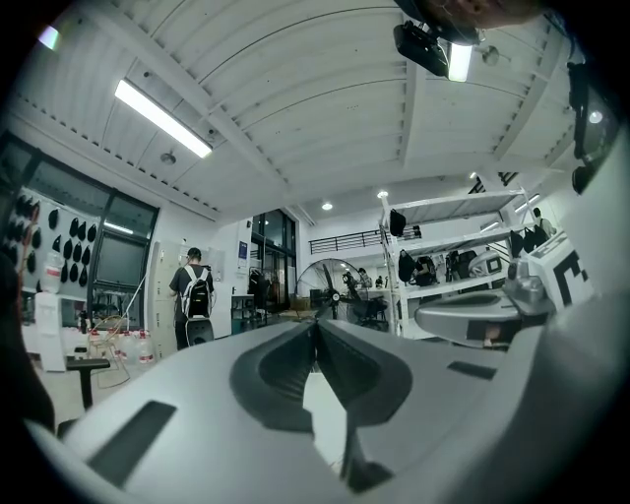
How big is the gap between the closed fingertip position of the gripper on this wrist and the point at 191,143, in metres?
1.90

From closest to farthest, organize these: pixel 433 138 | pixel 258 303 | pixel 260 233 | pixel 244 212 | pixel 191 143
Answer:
pixel 191 143 < pixel 433 138 < pixel 244 212 < pixel 258 303 < pixel 260 233

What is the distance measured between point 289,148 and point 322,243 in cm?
638.9

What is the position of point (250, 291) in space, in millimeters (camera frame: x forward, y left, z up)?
(3714, 1707, -1145)

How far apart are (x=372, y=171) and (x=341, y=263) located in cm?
153.7

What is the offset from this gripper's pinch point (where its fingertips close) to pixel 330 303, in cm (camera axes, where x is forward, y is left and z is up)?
(128.1, -14.5, -47.8)

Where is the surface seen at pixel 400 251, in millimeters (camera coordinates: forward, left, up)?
(1225, -767, -22)

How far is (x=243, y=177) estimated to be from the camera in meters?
2.12

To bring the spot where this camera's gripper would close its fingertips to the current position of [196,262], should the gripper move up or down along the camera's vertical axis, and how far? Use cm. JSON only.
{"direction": "down", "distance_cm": 11.9}

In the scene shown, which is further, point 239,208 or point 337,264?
point 239,208

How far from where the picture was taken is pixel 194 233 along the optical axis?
246.5 centimetres

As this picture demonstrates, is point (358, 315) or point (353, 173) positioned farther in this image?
point (353, 173)

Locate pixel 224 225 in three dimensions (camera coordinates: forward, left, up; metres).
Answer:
(3.228, 2.141, 0.556)

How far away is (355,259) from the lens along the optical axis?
23.730ft

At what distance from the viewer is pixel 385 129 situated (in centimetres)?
144.2

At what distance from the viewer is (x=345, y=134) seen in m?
1.55

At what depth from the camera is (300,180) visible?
237.5 cm

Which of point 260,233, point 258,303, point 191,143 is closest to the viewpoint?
point 191,143

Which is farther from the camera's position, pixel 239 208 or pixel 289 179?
pixel 239 208

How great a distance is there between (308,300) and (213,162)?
2276 mm

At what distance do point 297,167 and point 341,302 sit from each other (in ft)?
6.42

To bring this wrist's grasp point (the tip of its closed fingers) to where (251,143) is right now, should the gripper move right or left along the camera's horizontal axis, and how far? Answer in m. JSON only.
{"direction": "left", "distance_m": 0.786}

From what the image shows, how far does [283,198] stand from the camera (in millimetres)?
2489

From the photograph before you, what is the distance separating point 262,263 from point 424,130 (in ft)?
16.66

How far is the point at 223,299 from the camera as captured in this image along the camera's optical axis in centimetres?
245.0

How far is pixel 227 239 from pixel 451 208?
4139 millimetres

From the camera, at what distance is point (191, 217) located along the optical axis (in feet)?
7.99
